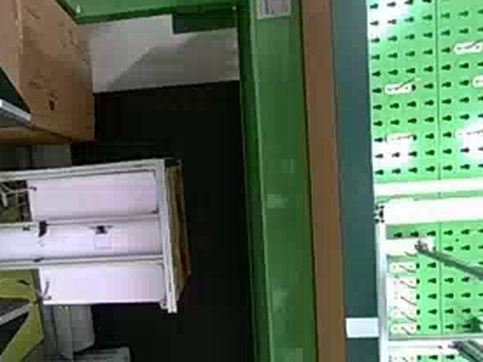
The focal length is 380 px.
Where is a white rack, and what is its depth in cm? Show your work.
Location: (65, 238)
Edge pixels: (63, 168), (74, 302)
Size in pixels = sqrt((74 - 63)^2 + (302 - 168)^2) = 134 px
Actual size: about 33.0 cm
Depth = focal length * actual size / size in pixels = 380 * 33.0 / 134 = 93.6 cm
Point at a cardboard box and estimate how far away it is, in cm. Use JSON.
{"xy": [56, 69], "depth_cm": 90.6}
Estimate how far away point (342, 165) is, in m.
0.34
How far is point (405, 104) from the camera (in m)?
1.14
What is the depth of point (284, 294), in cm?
48.0
